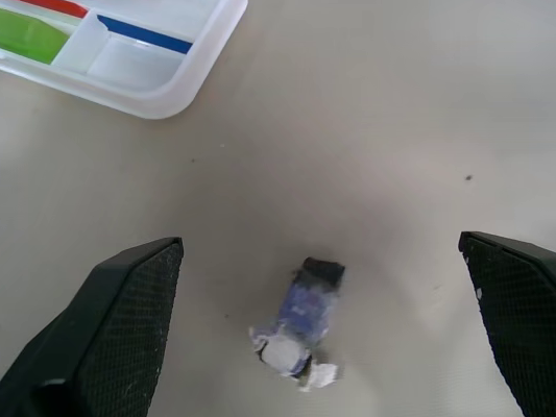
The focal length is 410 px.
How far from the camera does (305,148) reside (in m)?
0.181

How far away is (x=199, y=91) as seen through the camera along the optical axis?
0.648 feet

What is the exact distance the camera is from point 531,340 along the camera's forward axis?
0.235ft

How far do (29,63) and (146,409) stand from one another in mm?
189

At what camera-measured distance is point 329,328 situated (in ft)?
0.512

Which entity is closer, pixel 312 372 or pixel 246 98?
pixel 312 372

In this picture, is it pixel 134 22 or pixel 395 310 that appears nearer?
pixel 395 310

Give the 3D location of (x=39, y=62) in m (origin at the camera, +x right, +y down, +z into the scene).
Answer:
(-0.114, -0.070, 0.198)

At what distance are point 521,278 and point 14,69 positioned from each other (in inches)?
9.69

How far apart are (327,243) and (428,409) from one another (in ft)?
0.229

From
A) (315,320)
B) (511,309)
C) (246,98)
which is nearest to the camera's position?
(511,309)

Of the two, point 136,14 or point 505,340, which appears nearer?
point 505,340

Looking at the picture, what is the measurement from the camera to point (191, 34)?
8.15 inches

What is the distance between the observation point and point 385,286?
0.512 ft

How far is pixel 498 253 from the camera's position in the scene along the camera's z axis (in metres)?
0.085

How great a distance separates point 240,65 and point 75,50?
0.081 m

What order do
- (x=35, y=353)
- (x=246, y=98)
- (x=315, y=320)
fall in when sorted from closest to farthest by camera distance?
(x=35, y=353)
(x=315, y=320)
(x=246, y=98)

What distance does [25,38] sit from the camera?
0.659ft

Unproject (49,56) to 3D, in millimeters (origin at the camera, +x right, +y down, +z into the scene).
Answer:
(-112, -74, 203)

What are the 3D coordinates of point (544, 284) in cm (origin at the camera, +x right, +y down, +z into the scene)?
(4.6, 1.3, 6.9)

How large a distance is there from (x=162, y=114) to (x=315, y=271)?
0.103 meters

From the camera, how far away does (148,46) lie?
21.0 cm

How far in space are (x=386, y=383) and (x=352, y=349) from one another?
0.054 ft
